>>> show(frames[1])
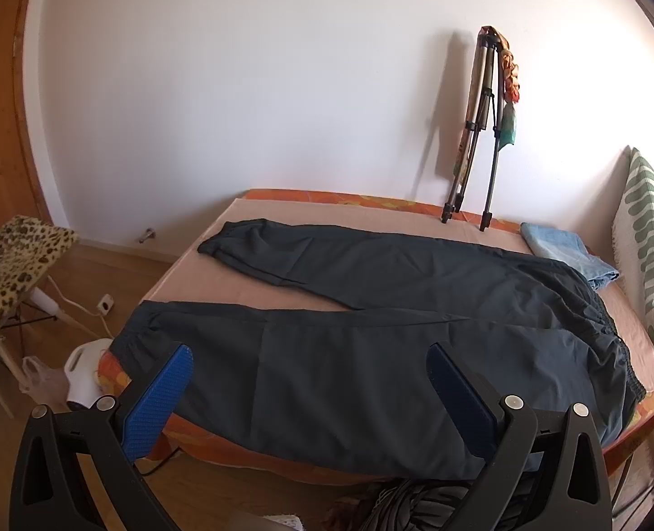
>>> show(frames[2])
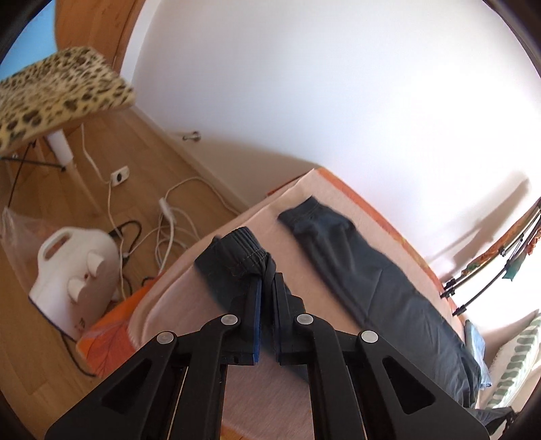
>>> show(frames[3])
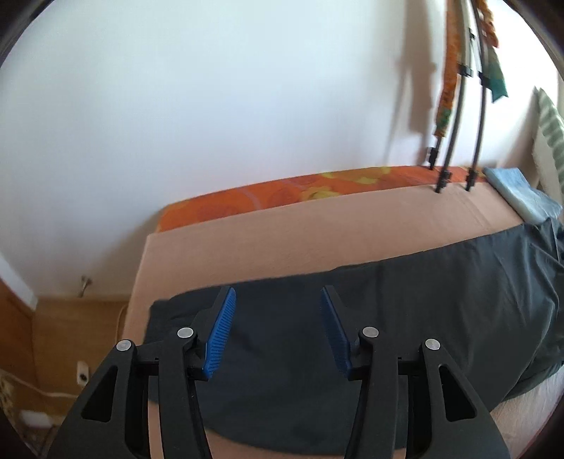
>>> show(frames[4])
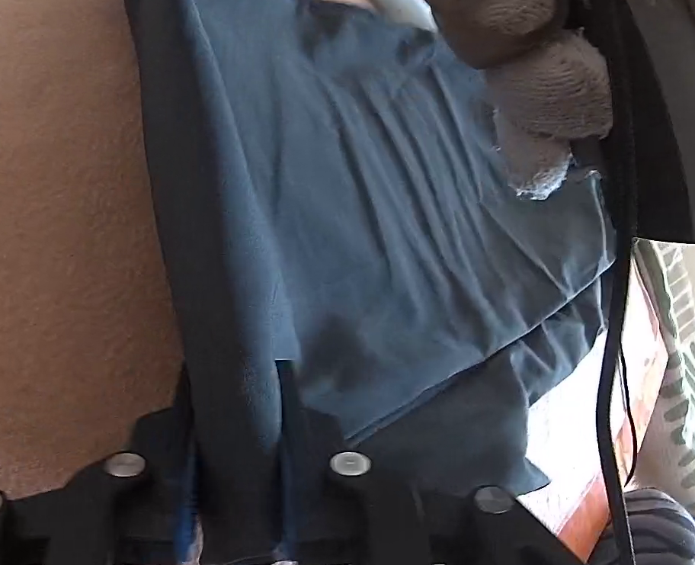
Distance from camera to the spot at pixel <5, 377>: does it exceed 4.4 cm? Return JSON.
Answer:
{"answer": true}
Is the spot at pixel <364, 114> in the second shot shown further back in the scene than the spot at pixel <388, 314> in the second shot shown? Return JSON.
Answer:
{"answer": true}
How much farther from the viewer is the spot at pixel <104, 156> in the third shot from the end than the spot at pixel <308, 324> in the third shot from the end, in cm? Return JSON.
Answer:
{"answer_cm": 54.2}
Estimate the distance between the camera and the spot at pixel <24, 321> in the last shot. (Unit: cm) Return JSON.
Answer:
{"answer_cm": 11.4}
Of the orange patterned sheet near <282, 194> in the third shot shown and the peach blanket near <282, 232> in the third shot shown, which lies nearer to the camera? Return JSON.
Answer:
{"answer": "peach blanket"}
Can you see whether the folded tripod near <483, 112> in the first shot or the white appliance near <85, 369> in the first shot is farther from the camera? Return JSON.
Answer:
{"answer": "folded tripod"}
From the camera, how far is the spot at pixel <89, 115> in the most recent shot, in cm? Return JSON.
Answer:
{"answer_cm": 15.0}
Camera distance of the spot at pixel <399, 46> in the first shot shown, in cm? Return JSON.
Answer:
{"answer_cm": 43.7}
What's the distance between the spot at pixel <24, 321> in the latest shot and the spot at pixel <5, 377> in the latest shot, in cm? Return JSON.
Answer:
{"answer_cm": 1.9}
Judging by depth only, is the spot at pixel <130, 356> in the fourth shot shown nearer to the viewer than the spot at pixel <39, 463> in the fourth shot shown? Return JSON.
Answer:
{"answer": false}
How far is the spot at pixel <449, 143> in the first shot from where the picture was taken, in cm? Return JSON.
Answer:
{"answer_cm": 55.4}
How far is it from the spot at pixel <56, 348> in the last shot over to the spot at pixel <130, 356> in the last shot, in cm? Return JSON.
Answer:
{"answer_cm": 2.3}
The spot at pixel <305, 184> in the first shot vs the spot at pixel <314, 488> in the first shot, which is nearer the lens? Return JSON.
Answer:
{"answer": "spot at pixel <314, 488> in the first shot"}
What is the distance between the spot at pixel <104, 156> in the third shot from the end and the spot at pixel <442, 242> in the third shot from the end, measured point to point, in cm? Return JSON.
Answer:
{"answer_cm": 121.5}
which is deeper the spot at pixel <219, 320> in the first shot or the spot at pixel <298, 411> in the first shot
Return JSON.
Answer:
{"answer": "spot at pixel <219, 320> in the first shot"}
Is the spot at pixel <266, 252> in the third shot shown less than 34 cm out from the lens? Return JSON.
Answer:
{"answer": true}
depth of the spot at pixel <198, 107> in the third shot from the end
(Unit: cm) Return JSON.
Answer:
{"answer_cm": 66.0}
